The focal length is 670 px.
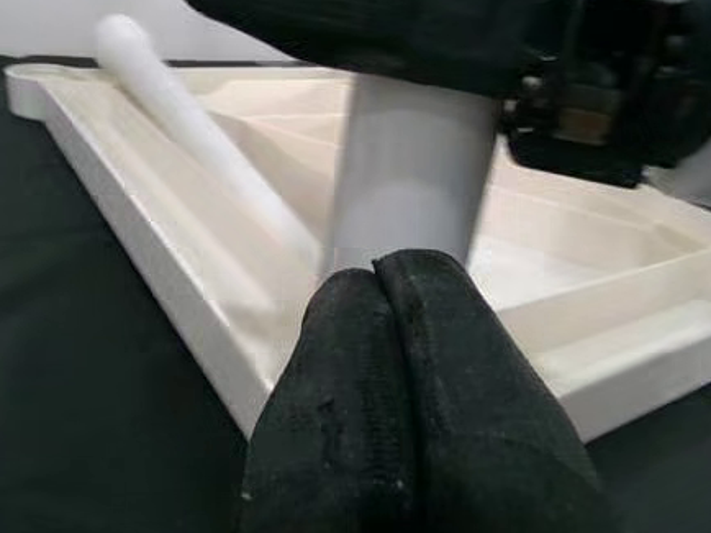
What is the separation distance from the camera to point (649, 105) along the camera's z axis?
4.53 inches

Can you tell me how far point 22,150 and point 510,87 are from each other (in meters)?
0.367

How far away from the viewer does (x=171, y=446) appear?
0.212m

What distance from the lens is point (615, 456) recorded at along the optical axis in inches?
9.67

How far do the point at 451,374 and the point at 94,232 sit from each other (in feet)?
0.949

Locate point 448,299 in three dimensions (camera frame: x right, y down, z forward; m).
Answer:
(0.011, 0.004, 0.079)

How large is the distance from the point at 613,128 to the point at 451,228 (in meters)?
0.038

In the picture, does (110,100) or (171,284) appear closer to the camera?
(171,284)

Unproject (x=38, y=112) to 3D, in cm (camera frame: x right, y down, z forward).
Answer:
(-20.4, -9.9, 41.9)

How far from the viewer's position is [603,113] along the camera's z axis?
12.1 centimetres

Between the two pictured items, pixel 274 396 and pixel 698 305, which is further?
pixel 698 305

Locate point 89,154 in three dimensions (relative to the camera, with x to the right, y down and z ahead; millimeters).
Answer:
(-131, -55, 323)

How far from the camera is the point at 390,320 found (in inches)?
3.00

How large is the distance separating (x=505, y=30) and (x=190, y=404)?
16.6 cm

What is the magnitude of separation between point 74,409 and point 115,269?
0.087 m

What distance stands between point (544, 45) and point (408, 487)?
0.279 ft

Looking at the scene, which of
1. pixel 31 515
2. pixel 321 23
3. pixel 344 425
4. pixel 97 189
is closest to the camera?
pixel 344 425

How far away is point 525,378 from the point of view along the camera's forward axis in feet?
0.221

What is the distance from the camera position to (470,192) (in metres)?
0.141

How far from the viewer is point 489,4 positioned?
11.2 cm

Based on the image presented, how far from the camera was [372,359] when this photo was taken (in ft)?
0.227

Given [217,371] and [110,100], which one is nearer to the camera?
[217,371]

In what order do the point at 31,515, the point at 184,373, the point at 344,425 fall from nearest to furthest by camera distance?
the point at 344,425, the point at 31,515, the point at 184,373
